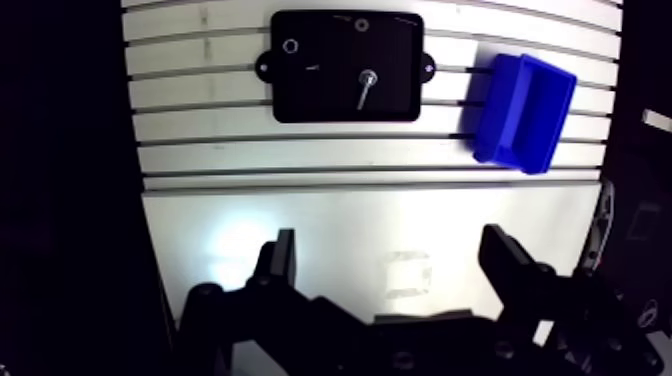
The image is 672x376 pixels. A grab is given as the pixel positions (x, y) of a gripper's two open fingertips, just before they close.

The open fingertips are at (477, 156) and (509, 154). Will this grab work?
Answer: No

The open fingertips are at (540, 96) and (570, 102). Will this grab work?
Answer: Yes

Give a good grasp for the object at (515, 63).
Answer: [[483, 100], [516, 103]]

